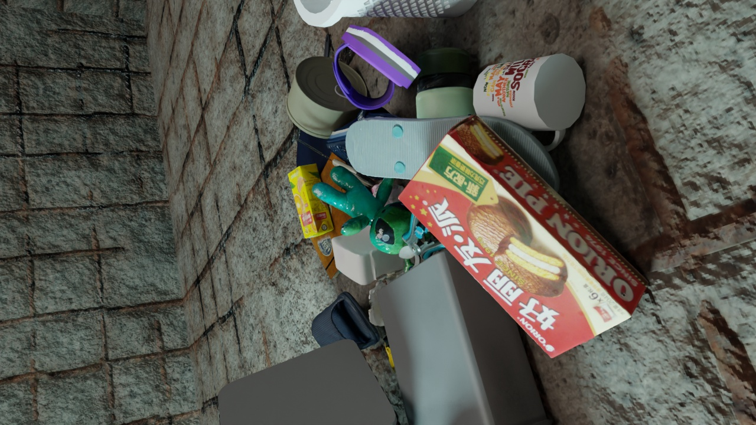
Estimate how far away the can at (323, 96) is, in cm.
93.9
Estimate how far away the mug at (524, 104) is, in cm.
58.1
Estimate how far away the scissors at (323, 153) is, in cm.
88.9
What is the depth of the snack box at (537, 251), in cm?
54.8
